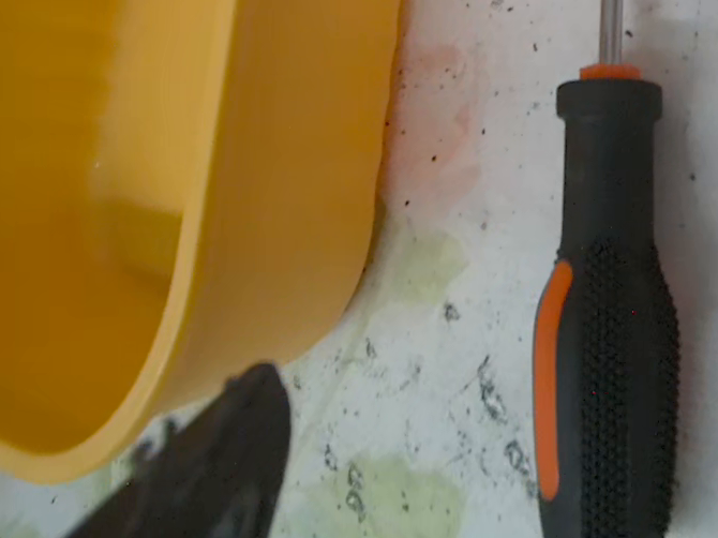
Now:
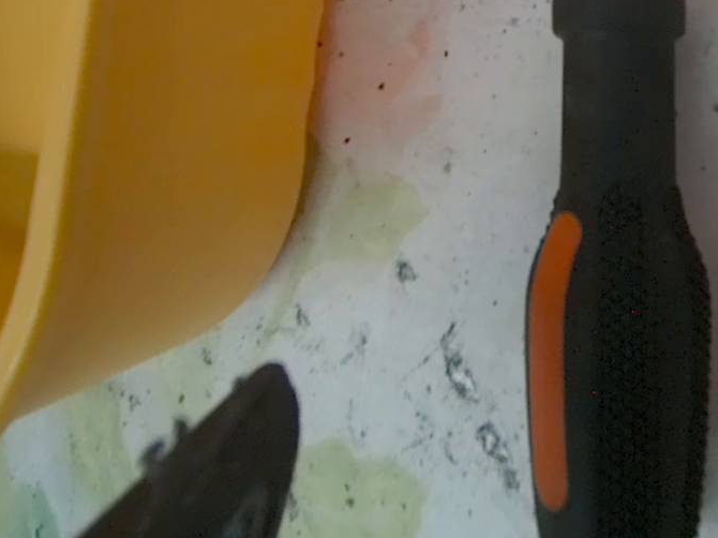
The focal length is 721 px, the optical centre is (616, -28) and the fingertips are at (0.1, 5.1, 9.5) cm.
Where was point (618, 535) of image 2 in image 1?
[598, 521]
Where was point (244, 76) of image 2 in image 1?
[329, 150]
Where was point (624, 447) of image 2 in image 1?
[603, 448]
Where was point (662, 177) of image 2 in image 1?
[640, 233]
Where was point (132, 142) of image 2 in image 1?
[250, 200]
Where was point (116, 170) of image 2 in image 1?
[239, 221]
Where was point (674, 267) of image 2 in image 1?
[645, 306]
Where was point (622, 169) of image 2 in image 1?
[606, 226]
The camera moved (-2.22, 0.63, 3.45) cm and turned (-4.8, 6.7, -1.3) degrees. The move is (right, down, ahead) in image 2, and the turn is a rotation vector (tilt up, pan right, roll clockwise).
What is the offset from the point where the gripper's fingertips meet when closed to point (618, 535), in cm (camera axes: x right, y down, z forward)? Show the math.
In image 1: (598, 521)
Lens distortion: small
With the camera's turn undone = (598, 521) rotated by (4.8, -6.7, 1.3) degrees = (505, 435)
Disparity in x = 505 - 618 = -113 px
Pixels from centre = 505 - 616 = -111 px
Depth = (focal length * move right - pixels from centre * move ahead) / disparity = (721 * (-2.22) - (-111) * 3.45) / (-113) = (-1600.62 - (-382.95)) / (-113) = -1217.67 / (-113) = 10.8 cm
Right of the camera ≈ 0.0 cm
Down from the camera ≈ 7.9 cm
From the fingertips = (right, down, depth) - fingertips = (0.0, 7.9, 10.8) - (0.1, 5.1, 9.5) = (-0.1, 2.8, 1.3) cm
Between the fingers? no
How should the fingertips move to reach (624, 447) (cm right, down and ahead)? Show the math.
In image 1: (603, 448)
Lens distortion: small
With the camera's turn undone = (603, 448) rotated by (4.8, -6.7, 1.3) degrees = (511, 368)
Disparity in x = 511 - 624 = -113 px
Pixels from centre = 511 - 616 = -105 px
Depth = (focal length * move right - pixels from centre * move ahead) / disparity = (721 * (-2.22) - (-105) * 3.45) / (-113) = (-1600.62 - (-362.25)) / (-113) = -1238.37 / (-113) = 11.0 cm
Right of the camera ≈ 0.1 cm
Down from the camera ≈ 6.7 cm
From the fingertips = (right, down, depth) - fingertips = (0.1, 6.7, 11.0) - (0.1, 5.1, 9.5) = (0.0, 1.6, 1.5) cm
Between the fingers? no
